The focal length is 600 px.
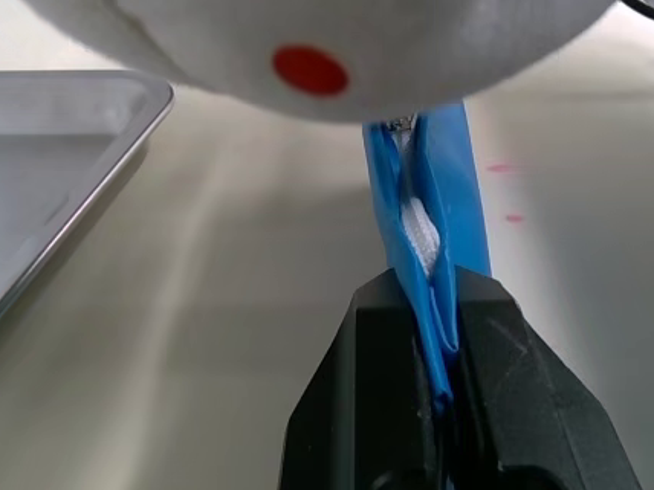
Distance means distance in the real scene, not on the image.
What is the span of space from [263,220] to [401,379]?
0.558 feet

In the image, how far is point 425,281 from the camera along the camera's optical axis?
7.5 centimetres

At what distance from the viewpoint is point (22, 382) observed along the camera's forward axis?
0.592ft

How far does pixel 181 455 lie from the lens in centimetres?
15.4

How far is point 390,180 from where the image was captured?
0.287ft

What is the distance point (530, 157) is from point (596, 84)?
0.287ft

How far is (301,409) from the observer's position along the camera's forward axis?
0.066 metres

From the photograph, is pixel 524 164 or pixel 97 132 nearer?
pixel 524 164

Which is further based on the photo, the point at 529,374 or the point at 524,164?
the point at 524,164

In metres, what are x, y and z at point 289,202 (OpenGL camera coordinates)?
(-0.014, 0.017, -0.237)

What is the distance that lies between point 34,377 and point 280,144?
14.2 cm

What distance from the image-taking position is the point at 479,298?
7.4cm

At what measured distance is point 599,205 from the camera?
0.710ft

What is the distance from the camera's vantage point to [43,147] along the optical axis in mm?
303

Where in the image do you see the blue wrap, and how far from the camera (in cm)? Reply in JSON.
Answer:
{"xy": [431, 186], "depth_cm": 8.7}

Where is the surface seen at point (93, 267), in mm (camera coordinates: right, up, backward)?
(-83, -8, -220)

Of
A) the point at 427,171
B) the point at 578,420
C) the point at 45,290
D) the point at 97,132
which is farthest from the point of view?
the point at 97,132
